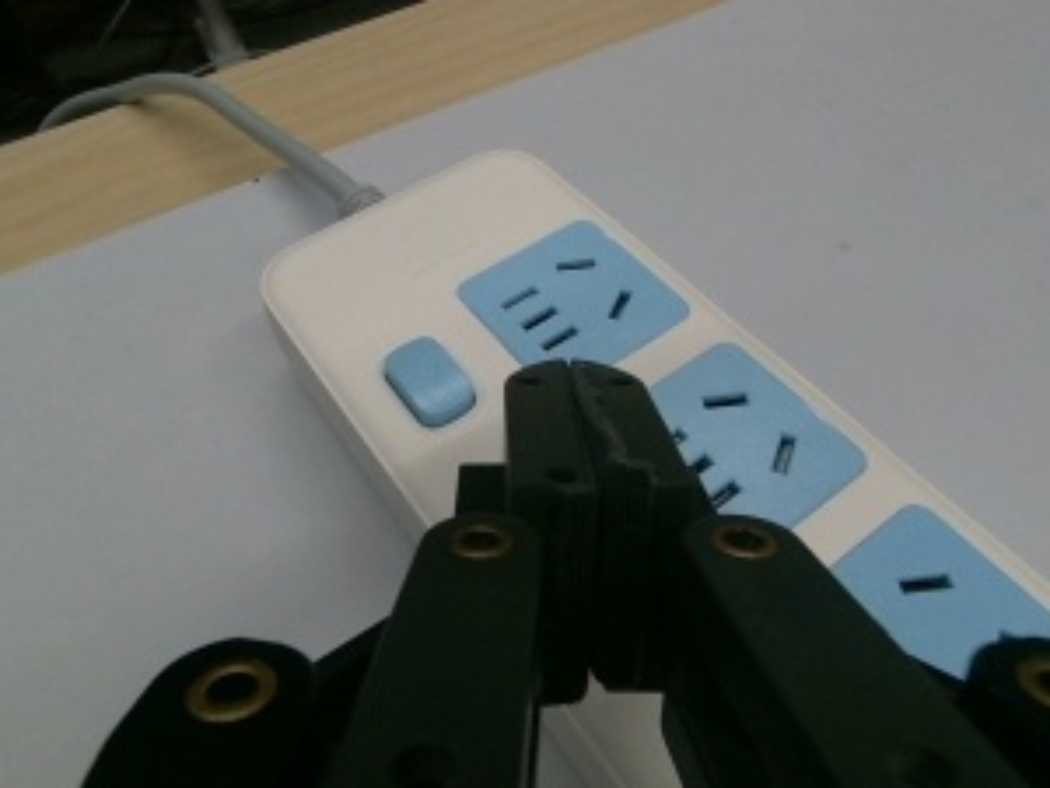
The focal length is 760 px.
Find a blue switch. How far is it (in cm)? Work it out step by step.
Position in the image: (428, 379)
Opposite edges: (402, 403), (454, 361)
Apparent size = sqrt((454 - 402)^2 + (403 - 361)^2) = 67 px
Physical size ≈ 1.2 cm
Depth = focal length * physical size / apparent size = 760 * 1.2 / 67 = 13.6 cm
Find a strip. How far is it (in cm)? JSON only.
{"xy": [351, 278], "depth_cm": 15.4}
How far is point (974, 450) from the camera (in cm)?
15.7
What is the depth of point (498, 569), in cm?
6.8
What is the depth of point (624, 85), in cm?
23.4
